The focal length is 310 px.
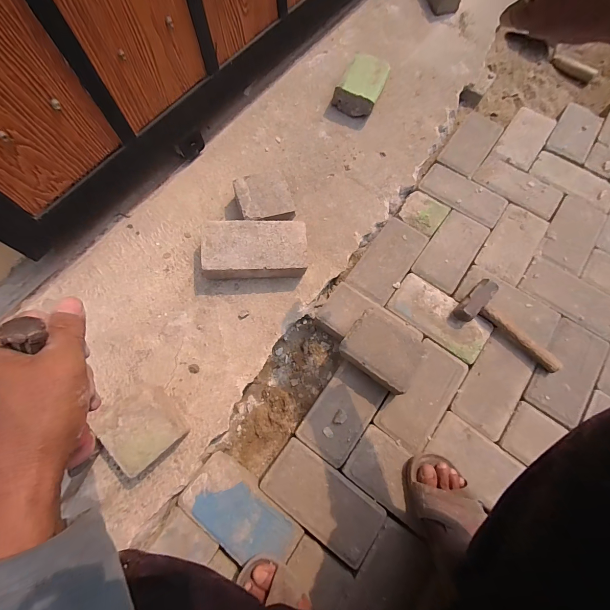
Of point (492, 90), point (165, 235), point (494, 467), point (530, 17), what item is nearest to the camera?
point (530, 17)

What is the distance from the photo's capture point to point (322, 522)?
523mm

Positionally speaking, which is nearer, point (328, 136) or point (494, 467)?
point (494, 467)

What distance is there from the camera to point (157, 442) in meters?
0.495

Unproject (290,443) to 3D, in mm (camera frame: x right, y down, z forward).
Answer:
(-27, 254, 564)

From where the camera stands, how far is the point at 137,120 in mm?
554

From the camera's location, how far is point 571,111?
2.600ft

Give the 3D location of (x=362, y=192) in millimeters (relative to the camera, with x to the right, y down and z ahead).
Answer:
(140, -270, 738)

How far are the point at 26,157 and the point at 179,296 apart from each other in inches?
12.02

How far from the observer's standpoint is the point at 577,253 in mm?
686

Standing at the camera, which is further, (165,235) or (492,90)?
(492,90)

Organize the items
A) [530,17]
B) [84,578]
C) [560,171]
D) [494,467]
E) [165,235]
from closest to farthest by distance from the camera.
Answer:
[84,578], [530,17], [494,467], [165,235], [560,171]

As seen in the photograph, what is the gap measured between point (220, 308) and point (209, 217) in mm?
209

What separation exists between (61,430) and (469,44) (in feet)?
4.159

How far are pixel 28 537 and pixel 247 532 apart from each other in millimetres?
430

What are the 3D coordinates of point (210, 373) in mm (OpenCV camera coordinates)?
(-182, 131, 588)

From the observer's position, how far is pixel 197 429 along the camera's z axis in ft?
1.836

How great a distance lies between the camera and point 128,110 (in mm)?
531

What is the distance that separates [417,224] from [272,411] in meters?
0.529

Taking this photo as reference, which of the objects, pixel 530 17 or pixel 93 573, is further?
pixel 530 17

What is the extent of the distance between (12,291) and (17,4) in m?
0.447

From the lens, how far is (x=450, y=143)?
775 millimetres

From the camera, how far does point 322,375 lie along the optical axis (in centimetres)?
65.0
